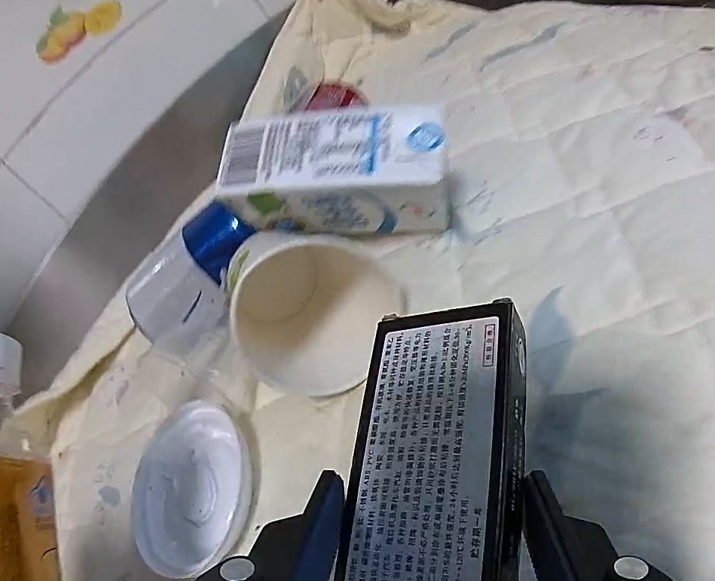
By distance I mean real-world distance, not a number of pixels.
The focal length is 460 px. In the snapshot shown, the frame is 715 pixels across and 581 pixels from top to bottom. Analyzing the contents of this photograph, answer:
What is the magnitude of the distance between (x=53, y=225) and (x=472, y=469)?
484 mm

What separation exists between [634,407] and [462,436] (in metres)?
0.08

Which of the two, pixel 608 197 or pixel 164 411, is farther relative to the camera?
pixel 164 411

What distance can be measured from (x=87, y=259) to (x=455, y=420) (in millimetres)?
445

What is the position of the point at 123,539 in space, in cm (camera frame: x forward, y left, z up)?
(24.6, 16.2, -15.3)

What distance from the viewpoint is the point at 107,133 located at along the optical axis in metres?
0.43

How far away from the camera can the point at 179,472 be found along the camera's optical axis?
0.24 m

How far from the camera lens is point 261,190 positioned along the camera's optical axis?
20.7 cm

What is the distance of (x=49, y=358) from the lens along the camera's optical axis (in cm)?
40.8

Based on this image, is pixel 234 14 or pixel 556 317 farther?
pixel 234 14

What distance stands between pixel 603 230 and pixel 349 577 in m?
0.17

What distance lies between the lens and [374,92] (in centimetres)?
43.1

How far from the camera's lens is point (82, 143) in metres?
0.41

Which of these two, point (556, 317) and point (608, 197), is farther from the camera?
point (608, 197)

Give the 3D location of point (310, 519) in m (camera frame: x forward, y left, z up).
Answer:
(0.091, 0.011, -0.048)

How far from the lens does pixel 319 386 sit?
8.31 inches

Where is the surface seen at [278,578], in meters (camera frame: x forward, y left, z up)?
(0.073, 0.017, -0.052)

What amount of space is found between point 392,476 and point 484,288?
0.12 metres

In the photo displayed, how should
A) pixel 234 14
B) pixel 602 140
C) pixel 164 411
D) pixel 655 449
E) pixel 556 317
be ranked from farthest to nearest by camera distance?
pixel 234 14 → pixel 164 411 → pixel 602 140 → pixel 556 317 → pixel 655 449

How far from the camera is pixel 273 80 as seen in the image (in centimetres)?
46.5

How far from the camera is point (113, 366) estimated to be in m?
0.40

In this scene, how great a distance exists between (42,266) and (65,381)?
119mm

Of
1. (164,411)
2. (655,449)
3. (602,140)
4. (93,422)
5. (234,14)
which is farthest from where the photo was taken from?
(234,14)
